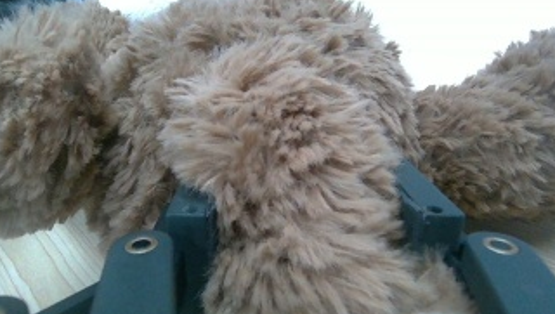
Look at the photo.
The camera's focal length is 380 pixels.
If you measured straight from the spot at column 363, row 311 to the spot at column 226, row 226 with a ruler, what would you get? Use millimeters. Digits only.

30

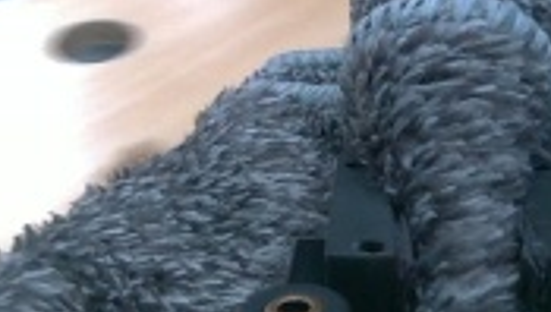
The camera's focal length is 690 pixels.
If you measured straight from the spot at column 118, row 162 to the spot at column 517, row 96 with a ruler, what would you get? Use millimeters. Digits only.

287

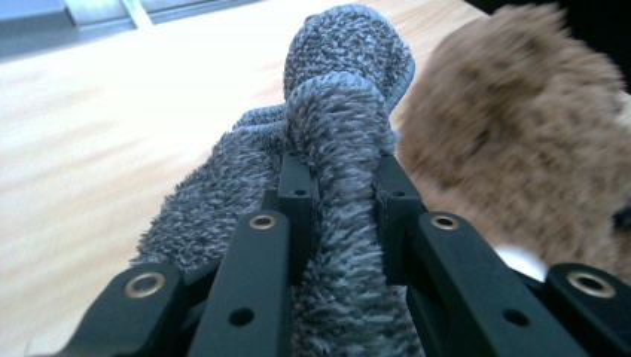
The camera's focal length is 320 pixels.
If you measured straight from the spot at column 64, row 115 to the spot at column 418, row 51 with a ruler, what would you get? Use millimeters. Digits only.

389

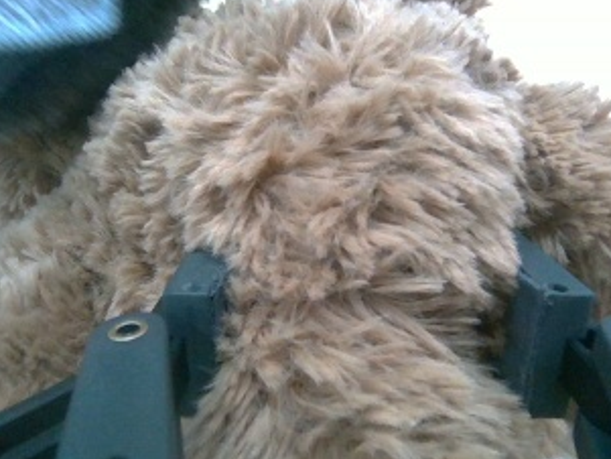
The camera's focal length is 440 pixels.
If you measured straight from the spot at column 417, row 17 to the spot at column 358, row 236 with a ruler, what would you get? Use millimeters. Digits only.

48

